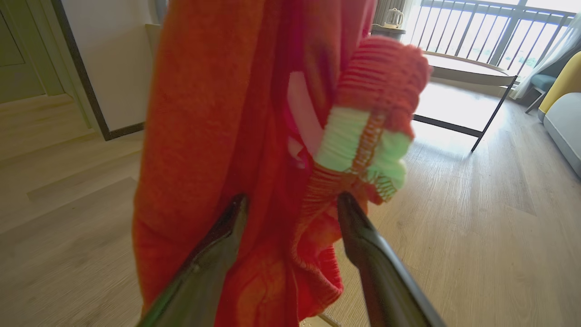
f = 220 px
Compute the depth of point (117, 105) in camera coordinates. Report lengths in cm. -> 112.7
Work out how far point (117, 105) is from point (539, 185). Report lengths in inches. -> 85.7
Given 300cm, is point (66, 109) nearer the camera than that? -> yep
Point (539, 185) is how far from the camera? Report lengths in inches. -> 41.9
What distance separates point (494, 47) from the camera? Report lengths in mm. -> 2527
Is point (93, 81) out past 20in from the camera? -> yep
